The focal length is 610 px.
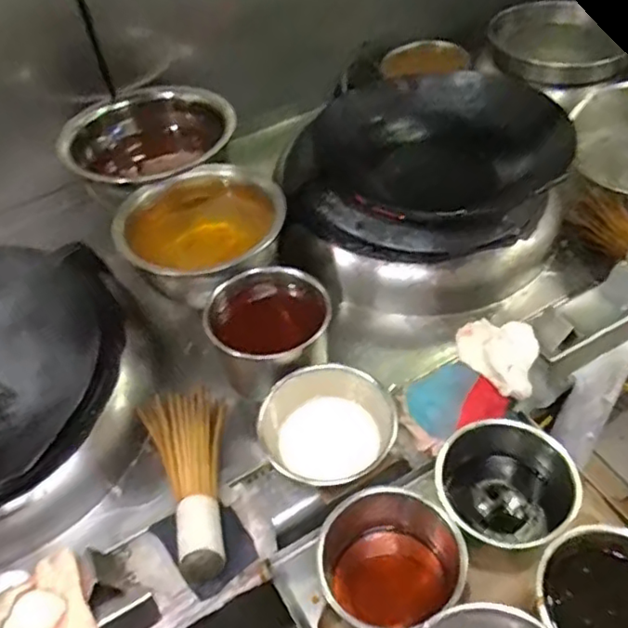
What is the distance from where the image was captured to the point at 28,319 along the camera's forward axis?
925 millimetres

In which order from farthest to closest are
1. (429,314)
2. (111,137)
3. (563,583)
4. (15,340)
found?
(111,137), (429,314), (15,340), (563,583)

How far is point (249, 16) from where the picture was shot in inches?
60.10

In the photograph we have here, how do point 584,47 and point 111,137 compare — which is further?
point 584,47

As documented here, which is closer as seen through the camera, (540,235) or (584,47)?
(540,235)

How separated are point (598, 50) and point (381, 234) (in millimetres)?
788

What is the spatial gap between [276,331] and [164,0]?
85.7 centimetres

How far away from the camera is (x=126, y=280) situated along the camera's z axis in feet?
4.130

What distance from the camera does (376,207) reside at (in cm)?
101.8

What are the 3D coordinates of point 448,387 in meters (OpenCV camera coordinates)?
(0.193, 0.106, 0.883)

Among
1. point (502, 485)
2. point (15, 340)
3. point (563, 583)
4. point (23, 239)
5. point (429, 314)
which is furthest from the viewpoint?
point (23, 239)

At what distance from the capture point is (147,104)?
1.173 m

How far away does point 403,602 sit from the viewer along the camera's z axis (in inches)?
28.39

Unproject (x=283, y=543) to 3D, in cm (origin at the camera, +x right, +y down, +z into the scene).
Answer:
(-3.8, 28.6, 76.4)

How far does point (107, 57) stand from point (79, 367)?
0.755 metres

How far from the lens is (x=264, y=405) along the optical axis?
0.790m

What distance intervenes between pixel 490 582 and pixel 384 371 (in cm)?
35.2

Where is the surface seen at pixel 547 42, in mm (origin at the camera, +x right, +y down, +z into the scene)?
(530, -616, 1391)

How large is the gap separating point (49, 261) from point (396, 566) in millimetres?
665

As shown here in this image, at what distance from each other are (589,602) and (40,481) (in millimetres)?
672

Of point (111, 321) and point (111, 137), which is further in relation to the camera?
point (111, 137)

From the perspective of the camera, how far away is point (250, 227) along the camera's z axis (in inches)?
39.24

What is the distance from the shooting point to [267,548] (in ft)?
2.456
